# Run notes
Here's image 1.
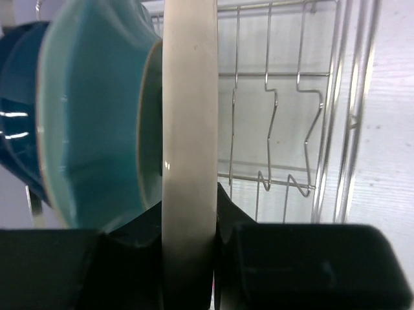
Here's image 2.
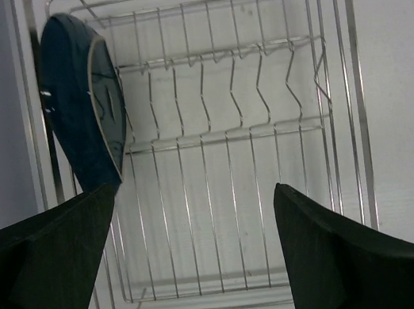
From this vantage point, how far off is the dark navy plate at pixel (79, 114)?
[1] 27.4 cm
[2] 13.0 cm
[1]
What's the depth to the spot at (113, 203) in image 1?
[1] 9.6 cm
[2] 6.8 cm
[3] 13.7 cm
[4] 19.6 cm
[3]
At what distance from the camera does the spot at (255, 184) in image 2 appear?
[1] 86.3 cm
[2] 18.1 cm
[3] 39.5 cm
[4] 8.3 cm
[3]
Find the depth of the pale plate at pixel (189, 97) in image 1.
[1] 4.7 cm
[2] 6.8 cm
[2]
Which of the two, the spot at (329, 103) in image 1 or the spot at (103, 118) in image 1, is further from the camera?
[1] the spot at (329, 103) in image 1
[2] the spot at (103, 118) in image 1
[1]
